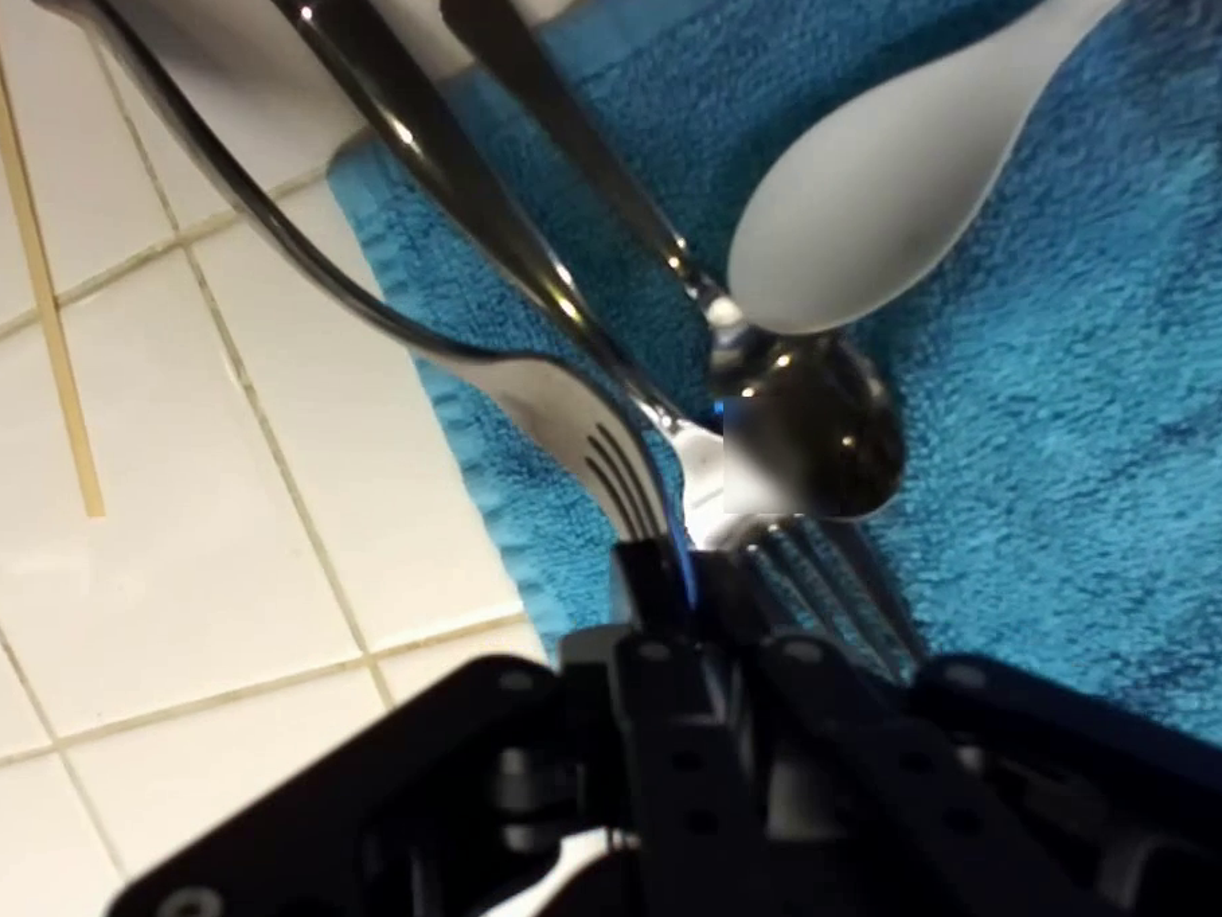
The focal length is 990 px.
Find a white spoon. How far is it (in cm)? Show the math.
Location: (870, 196)
Endpoints: (867, 92), (981, 206)
Size in pixels = √((981 - 867)² + (206 - 92)²) = 161 px
Real size ≈ 2.8 cm
Distance = focal length × real size / size in pixels = 990 × 2.8 / 161 = 17.2 cm
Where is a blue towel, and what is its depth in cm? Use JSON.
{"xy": [1115, 351], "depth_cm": 17.7}
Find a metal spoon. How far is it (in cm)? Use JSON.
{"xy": [816, 421], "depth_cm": 18.9}
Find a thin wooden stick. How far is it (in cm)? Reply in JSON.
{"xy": [10, 159], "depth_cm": 23.9}
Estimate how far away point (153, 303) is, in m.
0.239
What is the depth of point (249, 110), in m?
0.216
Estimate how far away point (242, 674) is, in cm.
26.2
